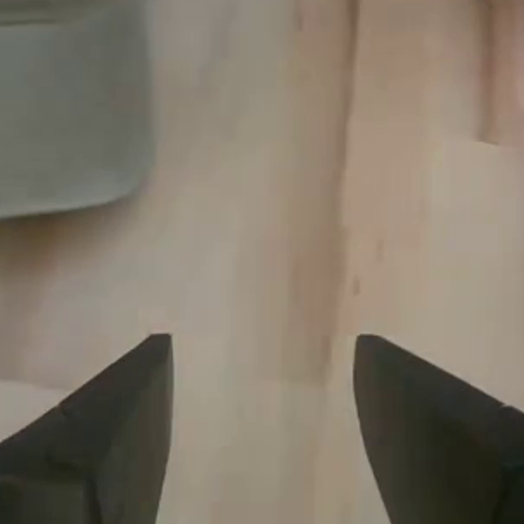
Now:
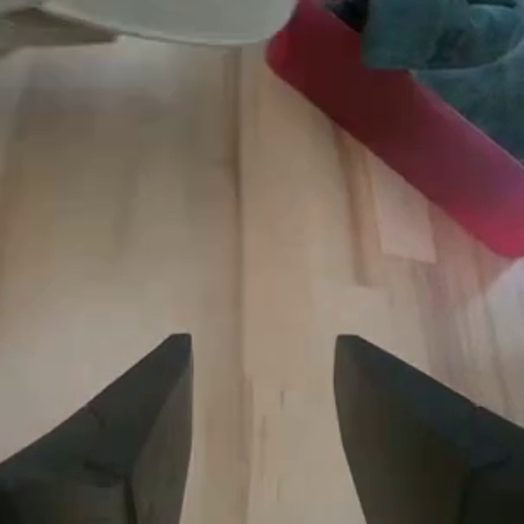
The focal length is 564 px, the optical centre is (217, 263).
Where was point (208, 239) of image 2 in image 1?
[311, 72]
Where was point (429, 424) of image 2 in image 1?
on the gripper
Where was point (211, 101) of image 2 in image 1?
out of view
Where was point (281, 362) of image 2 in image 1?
[381, 217]
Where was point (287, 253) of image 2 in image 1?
[402, 96]
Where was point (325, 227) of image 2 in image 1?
[452, 70]
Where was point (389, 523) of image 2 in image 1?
on the gripper
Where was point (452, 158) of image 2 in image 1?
out of view
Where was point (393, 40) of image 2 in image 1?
out of view
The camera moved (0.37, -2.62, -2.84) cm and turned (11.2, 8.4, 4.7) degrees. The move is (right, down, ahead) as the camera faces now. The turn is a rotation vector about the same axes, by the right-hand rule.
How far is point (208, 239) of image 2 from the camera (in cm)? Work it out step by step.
Same point in image 1: (311, 72)
Lens distortion: small
With the camera's turn undone = (311, 72) rotated by (-11.2, -8.4, -4.7) degrees = (214, 187)
Disparity in y = 187 - 239 = -52 px
Pixels from centre = 187 - 263 = -76 px
Depth = (focal length * move down - pixels from centre * move ahead) / disparity = (564 * (-2.62) - (-76) * (-2.84)) / (-52) = (-1477.68 - 215.84) / (-52) = -1693.52 / (-52) = 32.6 cm
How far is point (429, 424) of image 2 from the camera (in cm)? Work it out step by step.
Same point in image 1: it moves with the camera, so can't triangulate
Estimated depth ≈ 7.0 cm
